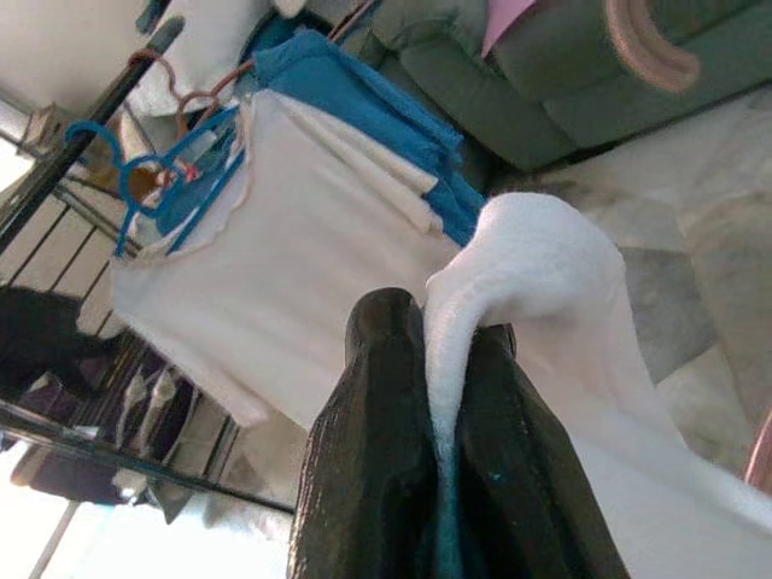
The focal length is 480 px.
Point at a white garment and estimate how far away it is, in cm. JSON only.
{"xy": [322, 220], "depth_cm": 69.9}
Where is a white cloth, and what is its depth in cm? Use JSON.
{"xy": [539, 270], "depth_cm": 7.8}
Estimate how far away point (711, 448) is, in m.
0.71
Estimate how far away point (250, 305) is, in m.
0.72
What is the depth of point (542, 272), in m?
0.08
